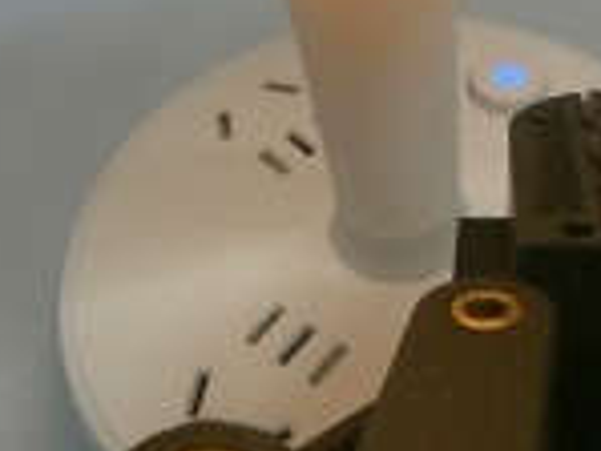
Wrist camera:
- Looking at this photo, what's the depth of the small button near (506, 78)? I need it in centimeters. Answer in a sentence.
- The camera is separated from the small button near (506, 78) by 16.8 centimeters.
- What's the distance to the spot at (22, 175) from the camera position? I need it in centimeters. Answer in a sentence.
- The camera sees the spot at (22, 175) at a depth of 21.5 centimeters.
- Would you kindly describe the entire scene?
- A round, pale device with several narrow slots in its top rests on a plain grey-blue surface, and a whitish column rises from it. A round button with an illuminated blue power symbol is near the upper right. Dark mechanical parts, one with a gold-coloured ring, occupy the lower right and bottom edge of the view.
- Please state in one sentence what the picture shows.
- The picture shows a round white base with dark slots, a pale upright column and a glowing blue power symbol, with parts of a dark gripper in the foreground.
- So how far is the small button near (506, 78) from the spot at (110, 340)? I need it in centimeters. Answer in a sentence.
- Measured point to point, the small button near (506, 78) and the spot at (110, 340) are 8.5 centimeters apart.
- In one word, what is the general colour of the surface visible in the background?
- Grey
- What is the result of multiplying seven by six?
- Forty-two
